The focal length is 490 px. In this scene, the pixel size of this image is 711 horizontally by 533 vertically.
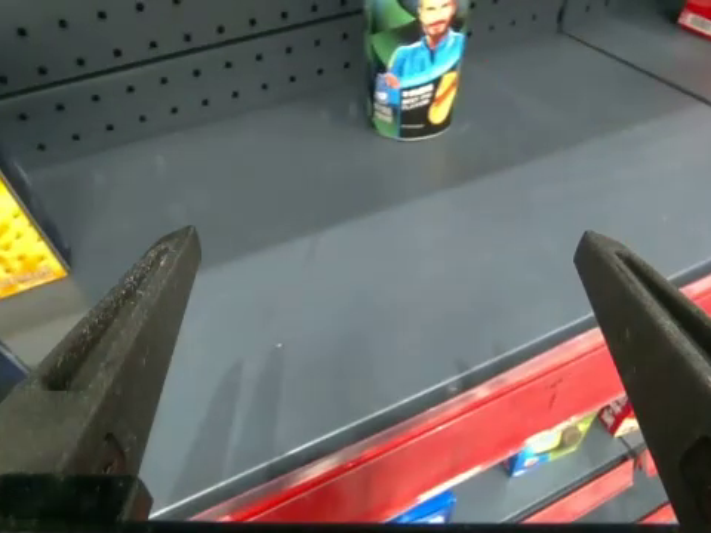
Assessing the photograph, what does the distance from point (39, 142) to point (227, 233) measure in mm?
170

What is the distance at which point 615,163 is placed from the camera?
0.33 m

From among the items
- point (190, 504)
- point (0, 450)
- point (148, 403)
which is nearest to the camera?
point (0, 450)

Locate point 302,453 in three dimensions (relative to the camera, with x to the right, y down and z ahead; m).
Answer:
(-0.019, 0.069, 0.177)

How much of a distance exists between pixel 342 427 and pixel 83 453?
13.6 cm

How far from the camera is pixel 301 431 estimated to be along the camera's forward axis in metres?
0.19

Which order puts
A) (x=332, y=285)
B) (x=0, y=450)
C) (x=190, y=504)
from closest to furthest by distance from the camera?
(x=0, y=450) < (x=190, y=504) < (x=332, y=285)

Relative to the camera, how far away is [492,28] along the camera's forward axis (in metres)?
0.44

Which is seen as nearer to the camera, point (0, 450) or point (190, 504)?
point (0, 450)

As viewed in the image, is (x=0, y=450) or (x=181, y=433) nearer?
(x=0, y=450)

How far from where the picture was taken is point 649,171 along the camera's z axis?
0.32 meters

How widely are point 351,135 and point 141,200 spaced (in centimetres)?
15.2

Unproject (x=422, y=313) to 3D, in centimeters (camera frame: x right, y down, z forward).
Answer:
(3.2, 2.2, 23.2)

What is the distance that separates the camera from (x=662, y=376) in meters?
0.09

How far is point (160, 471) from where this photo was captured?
183 mm

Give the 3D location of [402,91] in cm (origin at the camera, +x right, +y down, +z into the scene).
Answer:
(3.1, -11.8, 32.6)

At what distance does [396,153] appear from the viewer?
338mm

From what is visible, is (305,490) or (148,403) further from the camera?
(305,490)

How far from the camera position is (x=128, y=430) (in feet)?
0.27

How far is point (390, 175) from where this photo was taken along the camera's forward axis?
1.049 ft

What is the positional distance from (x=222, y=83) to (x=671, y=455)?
1.197 feet

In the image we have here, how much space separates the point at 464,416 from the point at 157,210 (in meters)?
0.22

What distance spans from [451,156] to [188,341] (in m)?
0.21
